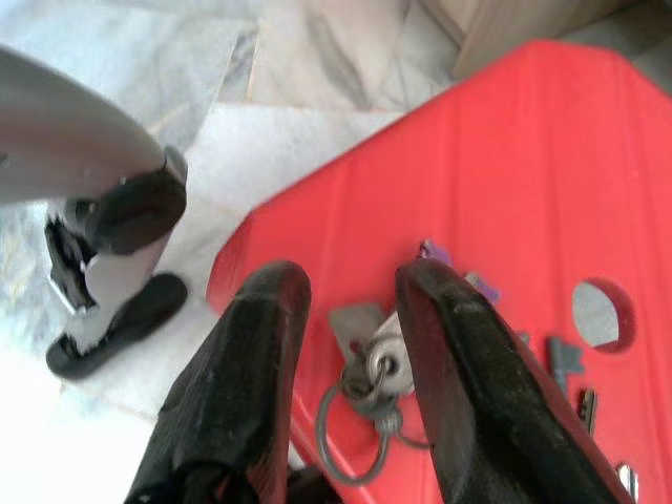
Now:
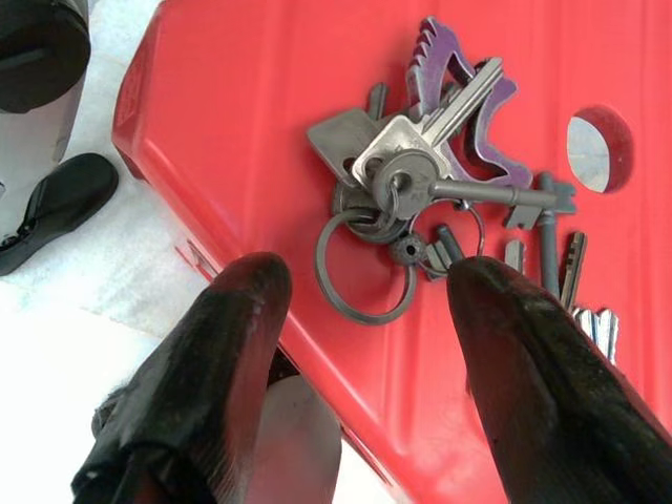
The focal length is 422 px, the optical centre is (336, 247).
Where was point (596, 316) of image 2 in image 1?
[615, 471]
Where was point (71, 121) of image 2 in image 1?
[162, 254]
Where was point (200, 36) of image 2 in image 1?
[280, 230]
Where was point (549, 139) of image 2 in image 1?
[556, 306]
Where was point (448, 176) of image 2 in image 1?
hidden
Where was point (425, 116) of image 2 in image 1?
hidden
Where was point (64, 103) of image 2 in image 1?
[157, 245]
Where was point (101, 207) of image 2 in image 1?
[169, 320]
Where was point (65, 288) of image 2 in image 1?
[128, 394]
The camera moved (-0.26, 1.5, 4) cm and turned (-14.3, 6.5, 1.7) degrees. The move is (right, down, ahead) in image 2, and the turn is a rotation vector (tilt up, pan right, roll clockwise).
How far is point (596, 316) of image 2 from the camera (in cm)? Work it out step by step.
Match in image 1: (615, 471)
Lens distortion: small
Without the rotation = (615, 471) rotated by (14.3, -6.5, -1.7) degrees = (535, 334)
Disparity in x = 535 - 596 = -61 px
Pixels from centre = 535 - 336 = 199 px
Depth = (focal length * move right - pixels from centre * move ahead) / disparity = (422 * (-0.26) - 199 * 4) / (-61) = (-109.72 - 796) / (-61) = -905.72 / (-61) = 14.8 cm
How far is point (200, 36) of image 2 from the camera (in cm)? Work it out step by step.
Match in image 1: (280, 230)
Lens distortion: small
Without the rotation = (280, 230) rotated by (14.3, -6.5, -1.7) degrees = (224, 122)
Disparity in y = 122 - 36 = 86 px
Pixels from centre = 122 - 247 = -125 px
Depth = (focal length * move down - pixels from centre * move ahead) / disparity = (422 * 1.5 - (-125) * 4) / 86 = (633 - (-500)) / 86 = 1133 / 86 = 13.2 cm
